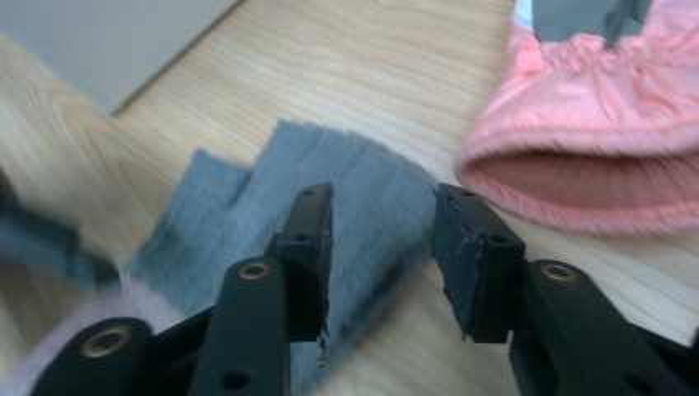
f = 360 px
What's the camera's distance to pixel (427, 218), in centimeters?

About 13.1 cm.

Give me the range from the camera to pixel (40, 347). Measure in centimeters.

The depth is 16.9 cm.

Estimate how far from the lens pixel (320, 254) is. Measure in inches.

It's about 3.0 in away.

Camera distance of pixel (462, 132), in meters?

Looks like 0.173 m.

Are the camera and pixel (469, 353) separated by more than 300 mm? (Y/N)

N.

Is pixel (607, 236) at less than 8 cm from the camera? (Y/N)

N.

